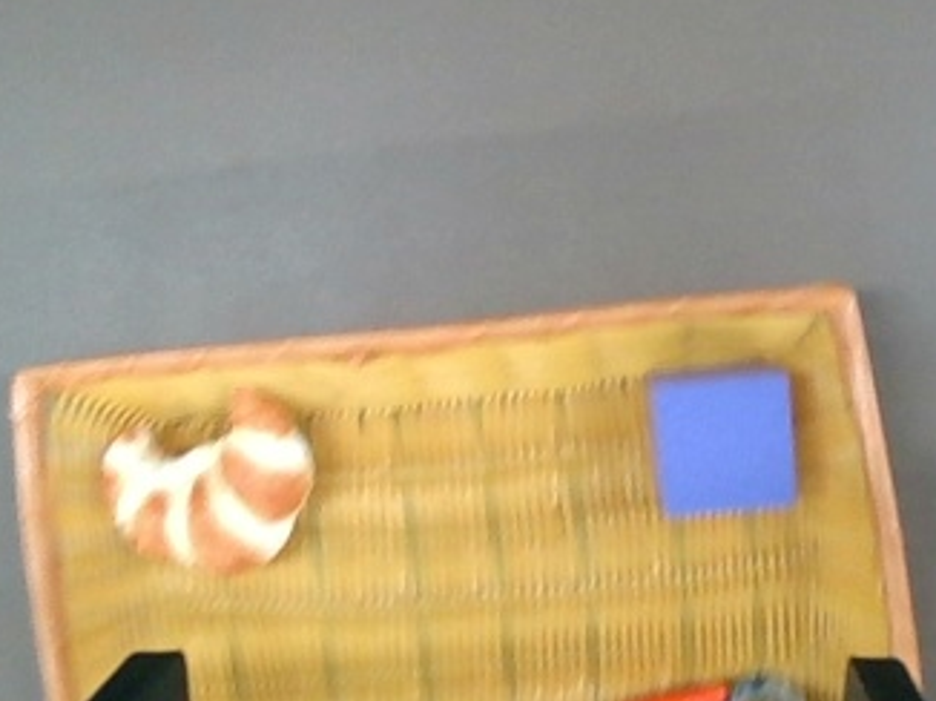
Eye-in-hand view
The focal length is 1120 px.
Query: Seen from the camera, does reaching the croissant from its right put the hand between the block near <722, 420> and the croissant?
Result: Yes
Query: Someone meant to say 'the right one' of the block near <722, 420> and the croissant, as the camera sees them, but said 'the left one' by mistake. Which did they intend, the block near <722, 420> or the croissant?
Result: The block
